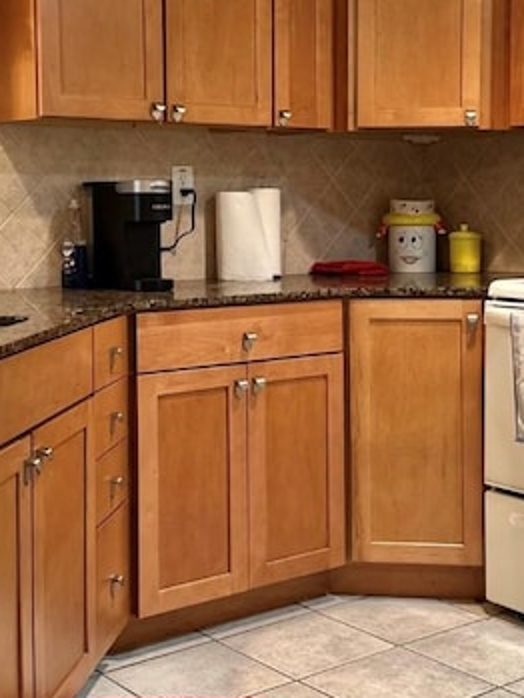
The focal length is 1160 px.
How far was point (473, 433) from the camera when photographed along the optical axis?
3.35m

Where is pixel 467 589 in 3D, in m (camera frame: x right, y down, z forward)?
(0.61, 0.71, 3.49)

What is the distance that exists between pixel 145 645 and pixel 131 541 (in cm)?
32

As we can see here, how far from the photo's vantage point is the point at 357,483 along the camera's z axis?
3.43 m

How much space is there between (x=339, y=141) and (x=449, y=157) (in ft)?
1.36

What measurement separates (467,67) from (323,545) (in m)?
1.51

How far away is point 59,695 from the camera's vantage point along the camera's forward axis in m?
2.54

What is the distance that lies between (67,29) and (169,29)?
338 millimetres

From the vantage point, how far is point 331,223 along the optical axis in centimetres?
404

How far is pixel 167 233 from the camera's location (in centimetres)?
368

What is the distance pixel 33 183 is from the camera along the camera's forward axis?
11.2 feet

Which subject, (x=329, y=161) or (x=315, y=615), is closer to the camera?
(x=315, y=615)

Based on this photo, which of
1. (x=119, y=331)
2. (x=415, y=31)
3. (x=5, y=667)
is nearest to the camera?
(x=5, y=667)

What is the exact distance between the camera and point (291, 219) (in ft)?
12.9

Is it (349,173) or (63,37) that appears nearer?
(63,37)

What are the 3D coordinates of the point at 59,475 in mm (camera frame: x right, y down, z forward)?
(-428, 263, 2491)

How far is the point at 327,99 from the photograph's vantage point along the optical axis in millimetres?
3637

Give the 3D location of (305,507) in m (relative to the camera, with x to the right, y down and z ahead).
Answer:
(0.12, 0.45, 3.36)

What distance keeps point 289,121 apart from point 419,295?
0.70 metres

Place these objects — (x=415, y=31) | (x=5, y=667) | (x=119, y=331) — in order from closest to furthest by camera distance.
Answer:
(x=5, y=667), (x=119, y=331), (x=415, y=31)

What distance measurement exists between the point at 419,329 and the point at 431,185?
1001 mm

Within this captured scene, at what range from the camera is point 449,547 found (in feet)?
11.2

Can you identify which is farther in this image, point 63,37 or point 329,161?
point 329,161
